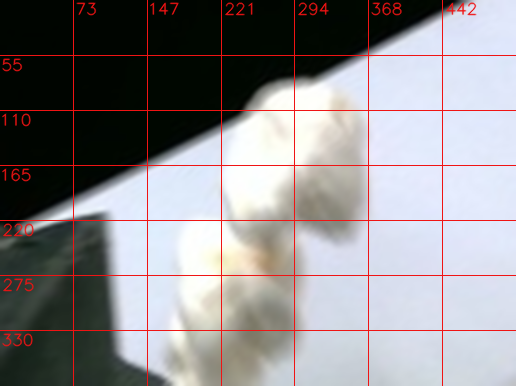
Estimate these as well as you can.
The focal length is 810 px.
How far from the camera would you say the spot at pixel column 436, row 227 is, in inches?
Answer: 15.0 inches.
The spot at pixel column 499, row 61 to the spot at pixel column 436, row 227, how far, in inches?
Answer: 6.8 inches.
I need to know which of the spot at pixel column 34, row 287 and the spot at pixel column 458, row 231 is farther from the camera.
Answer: The spot at pixel column 458, row 231.
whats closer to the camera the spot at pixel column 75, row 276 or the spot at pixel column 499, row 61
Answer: The spot at pixel column 75, row 276.
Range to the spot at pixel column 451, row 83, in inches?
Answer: 19.7 inches.
